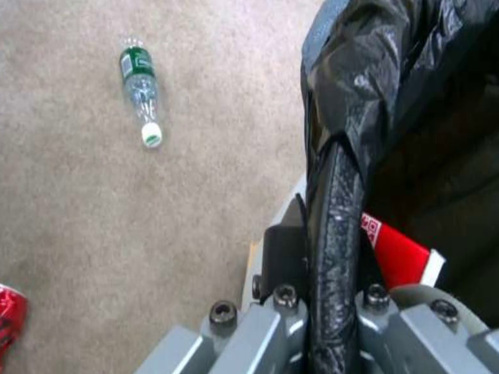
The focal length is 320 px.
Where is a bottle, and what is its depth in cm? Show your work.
Position in the image: (139, 81)
Endpoints: (127, 95), (157, 88)
Size in the image = sqrt((157 - 127)**2 + (95 - 88)**2) = 31 px
Actual size ~ 5.4 cm
Distance from the camera = focal length * actual size / size in the image = 320 * 5.4 / 31 = 55.7 cm
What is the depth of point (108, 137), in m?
0.559
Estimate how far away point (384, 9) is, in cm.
10.9
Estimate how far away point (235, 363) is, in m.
0.072
